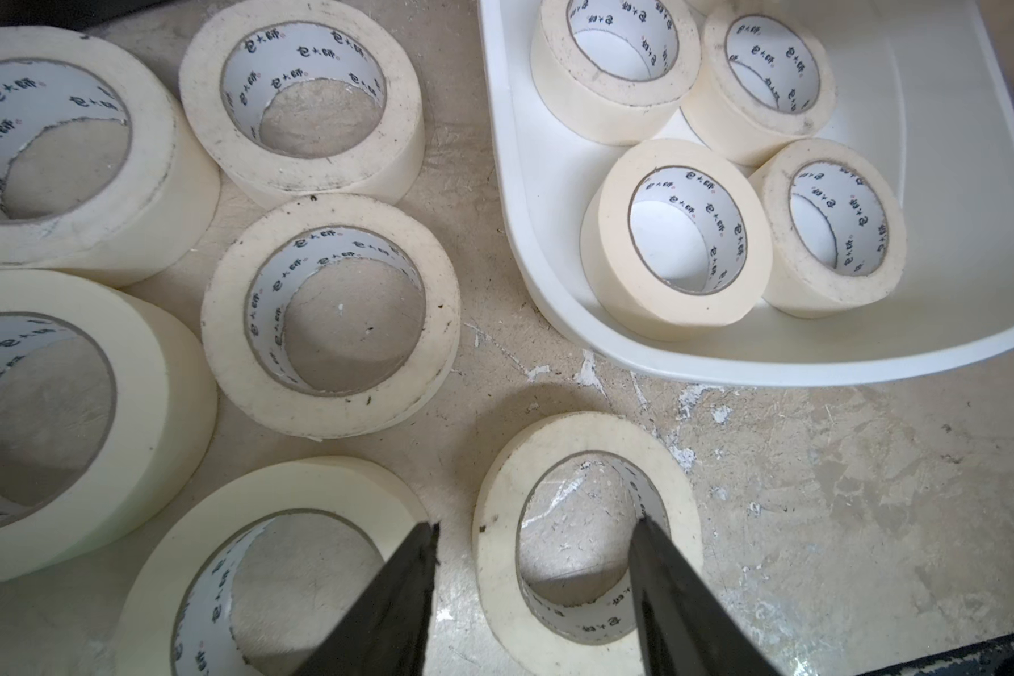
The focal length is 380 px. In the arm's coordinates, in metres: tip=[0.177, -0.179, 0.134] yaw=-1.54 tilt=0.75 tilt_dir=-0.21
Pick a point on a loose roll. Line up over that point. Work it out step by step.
Loose roll: at (583, 443)
Where the gripper would land: (499, 494)
Gap right in the picture ≈ 0.042 m
Gap up in the picture ≈ 0.021 m
Picture right, in the arm's axes = (cos(yaw), sin(yaw)) = (cos(-1.54), sin(-1.54)) = (0.031, -1.000)
Picture up, in the arm's axes = (-sin(yaw), cos(yaw)) = (1.000, 0.031)
Move = gap right × picture right + gap up × picture up = 0.042 × (0.031, -1.000) + 0.021 × (1.000, 0.031) = (0.022, -0.041) m
Goal = tip + move = (0.177, -0.179) + (0.022, -0.041) = (0.199, -0.220) m
Distance to move = √(0.022² + (-0.041)²) = 0.047 m
Lined up before the move (within 0.02 m)? 0.047 ≥ 0.02, so no
